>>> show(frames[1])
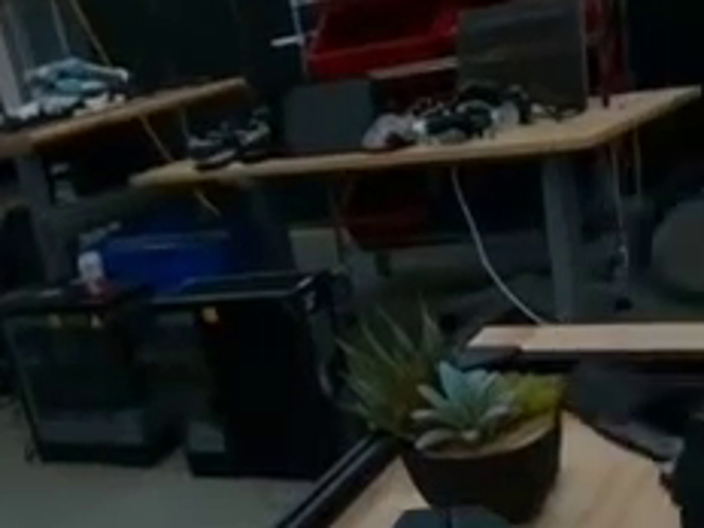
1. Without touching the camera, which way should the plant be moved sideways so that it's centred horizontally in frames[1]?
left
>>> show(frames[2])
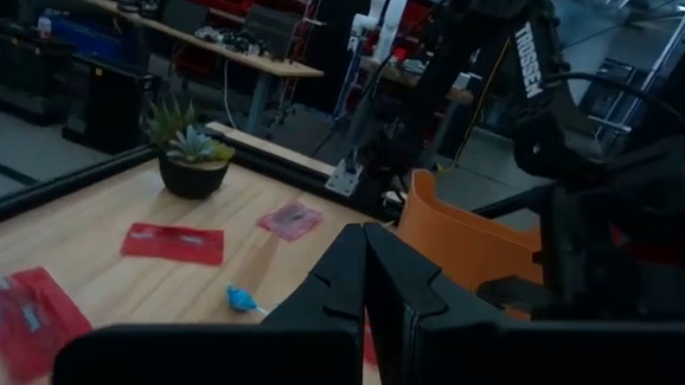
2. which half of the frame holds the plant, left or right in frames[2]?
left
